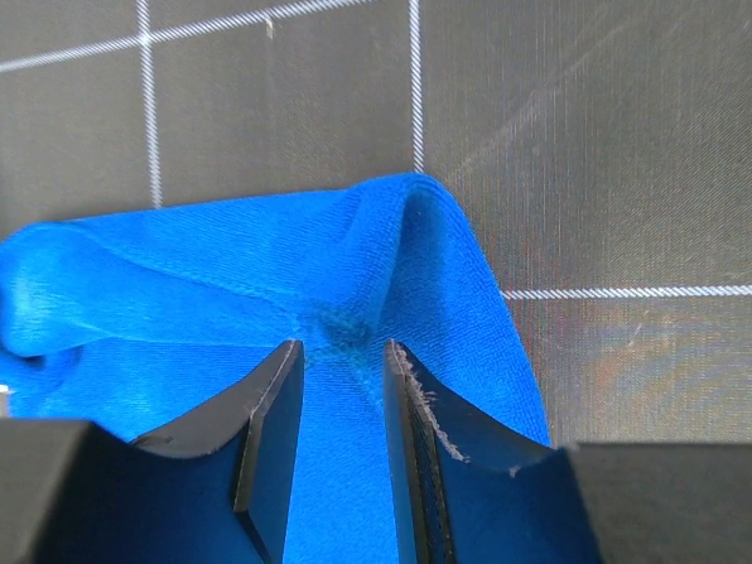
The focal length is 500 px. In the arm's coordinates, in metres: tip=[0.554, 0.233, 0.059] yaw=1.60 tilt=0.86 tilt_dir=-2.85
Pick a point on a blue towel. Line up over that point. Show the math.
Blue towel: at (125, 314)
Where the gripper would land: (358, 345)
Offset right in the image ≈ -0.094 m
Offset up in the image ≈ 0.008 m
Image right, in the arm's axes = (cos(yaw), sin(yaw)) = (cos(1.60), sin(1.60)) = (-0.029, 1.000)
Image up, in the arm's axes = (-sin(yaw), cos(yaw)) = (-1.000, -0.029)
Move = offset right · image right + offset up · image up = -0.094 · (-0.029, 1.000) + 0.008 · (-1.000, -0.029) = (-0.005, -0.094) m
New position = tip + move = (0.554, 0.233) + (-0.005, -0.094) = (0.549, 0.139) m
Distance to move = √((-0.005)² + (-0.094)²) = 0.094 m
Lined up before the move (within 0.02 m)? 0.094 ≥ 0.02, so no
